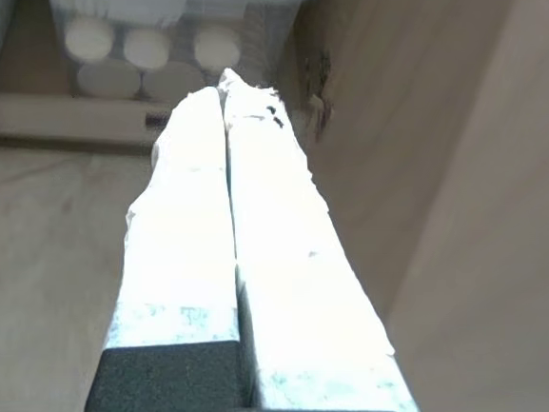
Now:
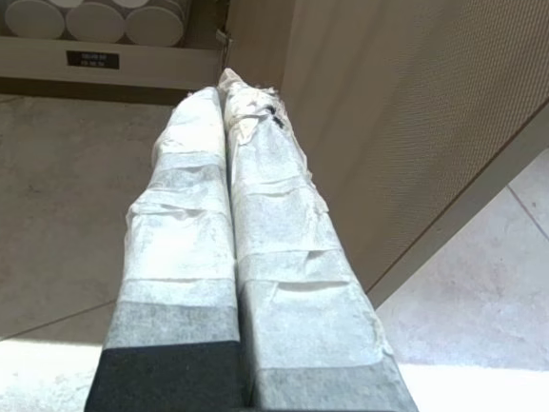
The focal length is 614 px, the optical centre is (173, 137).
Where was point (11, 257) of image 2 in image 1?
[92, 338]
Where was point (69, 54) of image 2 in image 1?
[148, 117]
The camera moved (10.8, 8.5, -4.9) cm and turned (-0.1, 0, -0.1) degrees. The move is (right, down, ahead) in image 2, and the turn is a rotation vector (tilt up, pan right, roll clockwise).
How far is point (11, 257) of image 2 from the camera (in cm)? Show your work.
In image 1: (92, 338)
Lens distortion: small
With the camera's turn undone = (92, 338) rotated by (0.1, 0, 0.1) degrees = (92, 337)
Shift in x = 92 − 11 = 81 px
Pixels from centre = 92 − 173 = -81 px
Depth = (focal length × move right − pixels from centre × move ahead) / shift = (614 × 10.8 − (-81) × (-4.9)) / 81 = (6631.2 − 396.9) / 81 = 6234.3 / 81 = 77.0 cm
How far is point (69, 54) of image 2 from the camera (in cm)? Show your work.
In image 1: (148, 117)
Lens distortion: small
With the camera's turn undone = (148, 117) rotated by (0.1, 0, 0.1) degrees = (148, 116)
Shift in x = 148 − 69 = 79 px
Pixels from centre = 148 − 173 = -25 px
Depth = (focal length × move right − pixels from centre × move ahead) / shift = (614 × 10.8 − (-25) × (-4.9)) / 79 = (6631.2 − 122.5) / 79 = 6508.7 / 79 = 82.4 cm
